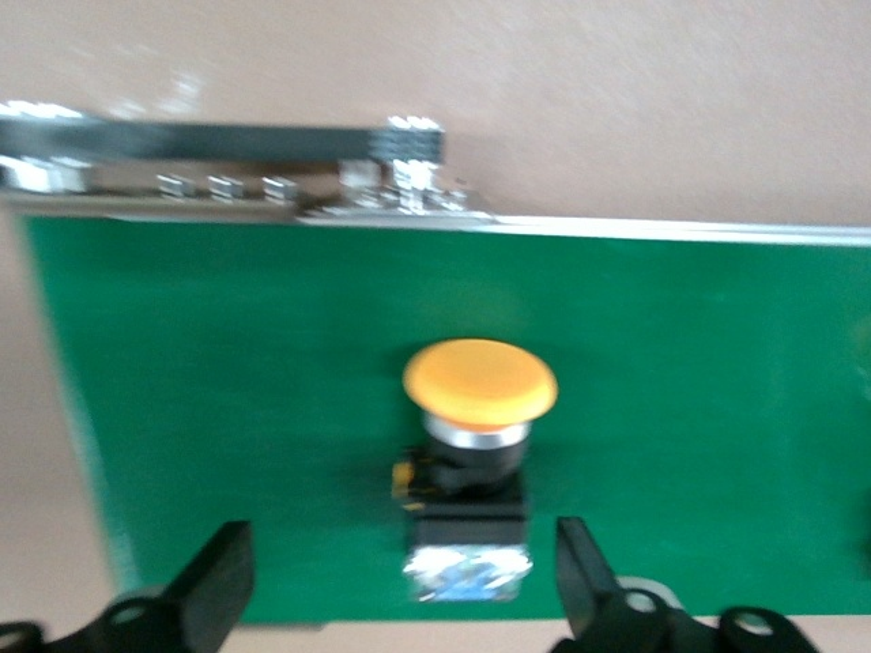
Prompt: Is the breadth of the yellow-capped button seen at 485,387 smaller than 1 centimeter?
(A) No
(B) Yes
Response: (A) No

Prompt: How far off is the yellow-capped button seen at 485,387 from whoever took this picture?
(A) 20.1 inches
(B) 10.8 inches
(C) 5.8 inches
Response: (C) 5.8 inches

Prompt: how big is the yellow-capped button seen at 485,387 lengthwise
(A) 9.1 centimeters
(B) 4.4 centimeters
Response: (B) 4.4 centimeters

